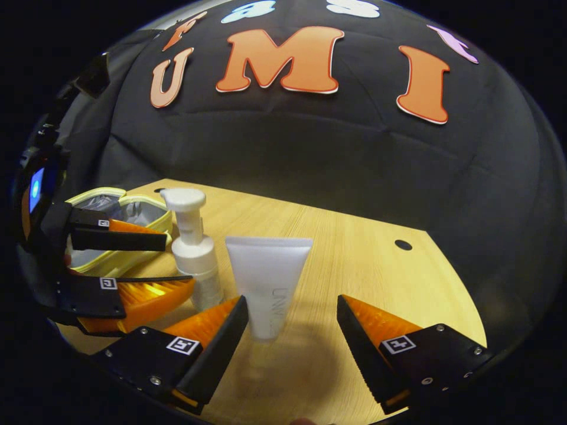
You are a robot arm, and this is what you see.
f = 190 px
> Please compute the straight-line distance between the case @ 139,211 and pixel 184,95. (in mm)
467mm.
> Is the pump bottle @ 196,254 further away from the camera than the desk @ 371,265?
No.
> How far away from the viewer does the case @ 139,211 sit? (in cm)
38.7cm.
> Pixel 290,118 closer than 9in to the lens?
No.
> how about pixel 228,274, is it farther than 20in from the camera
No.
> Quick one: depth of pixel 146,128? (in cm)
57.8cm.
